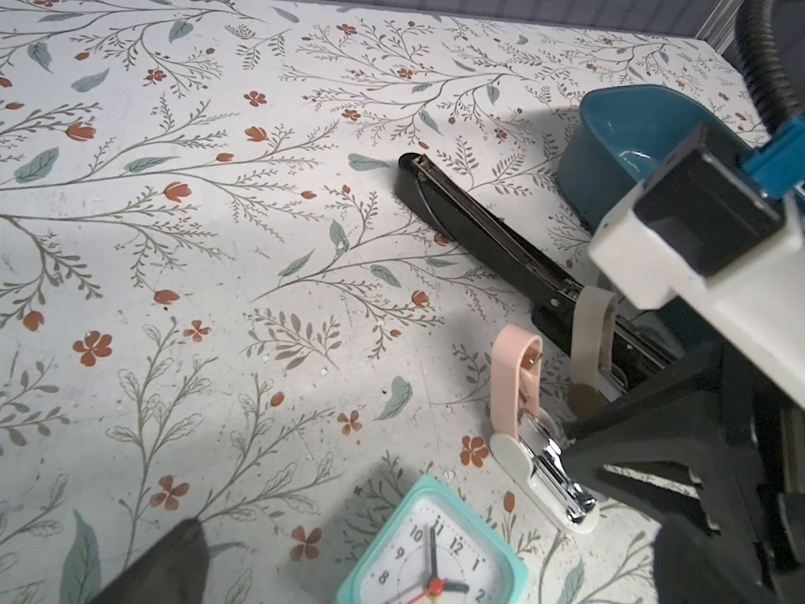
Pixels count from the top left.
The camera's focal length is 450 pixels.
**Question:** As seen in the frame, on which horizontal side of the beige stapler near (594, 329) are the fingertips?
**Answer:** left

**Question:** If the beige stapler near (594, 329) were picked up and set down at the mint alarm clock near (433, 584), which way would it have moved across the image: left or right?
**Answer:** left

**Question:** Out of reach or not: with a 11cm straight-line reach from the fingertips, is the long black stapler near (480, 231) out of reach? Yes or no?
**Answer:** yes

**Question:** Suppose the mint alarm clock near (433, 584) doesn't move. Would the long black stapler near (480, 231) have to travel farther from the camera or closer to the camera to reach it?
**Answer:** closer

**Question:** In the image, is the mint alarm clock near (433, 584) down or up with respect to the beige stapler near (594, 329)?
**Answer:** down

